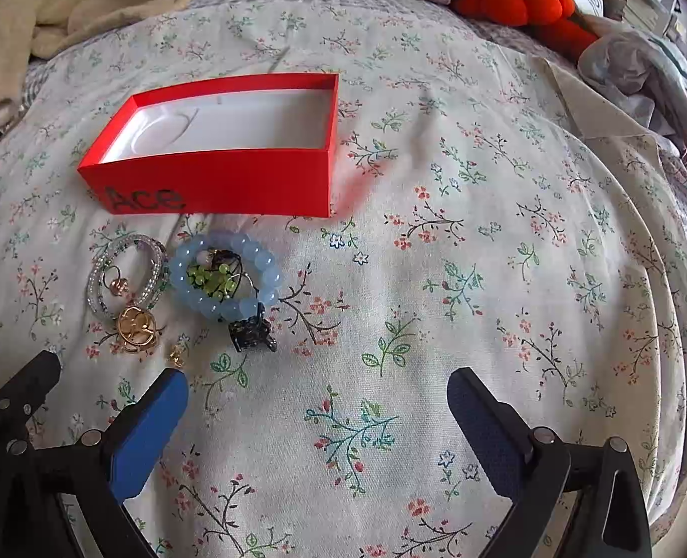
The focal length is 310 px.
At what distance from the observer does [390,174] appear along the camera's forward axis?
0.217 m

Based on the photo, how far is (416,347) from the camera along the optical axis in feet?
0.546

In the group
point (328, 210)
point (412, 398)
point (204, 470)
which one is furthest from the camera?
point (328, 210)

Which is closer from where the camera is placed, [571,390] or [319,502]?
[319,502]

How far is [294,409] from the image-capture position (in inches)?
5.56

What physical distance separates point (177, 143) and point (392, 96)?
213mm

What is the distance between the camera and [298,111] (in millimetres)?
189

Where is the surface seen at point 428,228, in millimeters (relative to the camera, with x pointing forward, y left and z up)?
(206, -59, 35)

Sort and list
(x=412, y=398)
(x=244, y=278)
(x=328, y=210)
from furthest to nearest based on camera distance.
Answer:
1. (x=328, y=210)
2. (x=244, y=278)
3. (x=412, y=398)

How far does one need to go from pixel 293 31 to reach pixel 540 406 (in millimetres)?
526

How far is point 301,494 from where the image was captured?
4.79 inches

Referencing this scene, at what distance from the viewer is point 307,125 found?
0.182 m

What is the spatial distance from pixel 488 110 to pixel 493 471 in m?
0.350

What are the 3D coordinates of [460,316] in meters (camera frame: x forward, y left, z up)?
(0.180, -0.072, -0.023)

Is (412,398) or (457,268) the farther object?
(457,268)

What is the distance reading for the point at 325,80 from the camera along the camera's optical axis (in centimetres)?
19.2

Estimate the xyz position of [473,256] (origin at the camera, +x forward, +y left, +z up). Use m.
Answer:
(0.198, -0.090, 0.016)

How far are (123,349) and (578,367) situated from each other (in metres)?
0.305

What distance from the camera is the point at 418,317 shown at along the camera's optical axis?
0.176 metres

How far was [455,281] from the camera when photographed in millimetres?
189

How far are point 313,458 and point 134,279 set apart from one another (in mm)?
161

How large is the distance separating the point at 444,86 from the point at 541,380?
32.3 cm
